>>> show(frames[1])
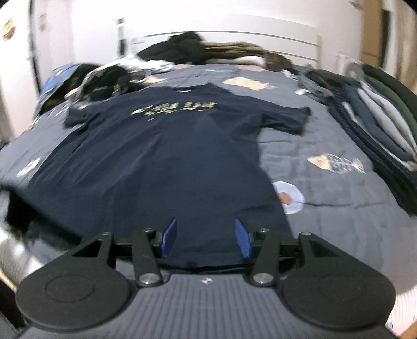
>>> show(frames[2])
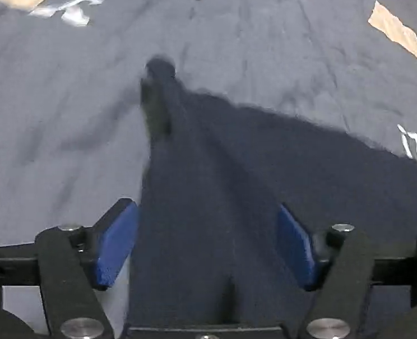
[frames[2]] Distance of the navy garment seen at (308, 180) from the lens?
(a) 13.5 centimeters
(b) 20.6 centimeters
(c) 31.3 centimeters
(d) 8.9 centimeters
c
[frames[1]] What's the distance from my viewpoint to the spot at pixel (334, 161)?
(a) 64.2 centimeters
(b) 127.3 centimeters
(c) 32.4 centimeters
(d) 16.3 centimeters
c
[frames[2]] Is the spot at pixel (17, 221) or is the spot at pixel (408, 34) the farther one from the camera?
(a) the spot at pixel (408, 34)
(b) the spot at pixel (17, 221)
a
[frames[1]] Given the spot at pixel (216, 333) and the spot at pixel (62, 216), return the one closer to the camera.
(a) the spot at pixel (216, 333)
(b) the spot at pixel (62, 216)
a
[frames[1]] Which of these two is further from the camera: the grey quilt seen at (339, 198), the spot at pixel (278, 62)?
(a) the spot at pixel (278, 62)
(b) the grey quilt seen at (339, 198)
a
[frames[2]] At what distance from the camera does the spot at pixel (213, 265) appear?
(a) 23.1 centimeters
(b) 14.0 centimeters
a
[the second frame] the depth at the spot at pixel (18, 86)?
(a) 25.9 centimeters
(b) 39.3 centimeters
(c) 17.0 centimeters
a
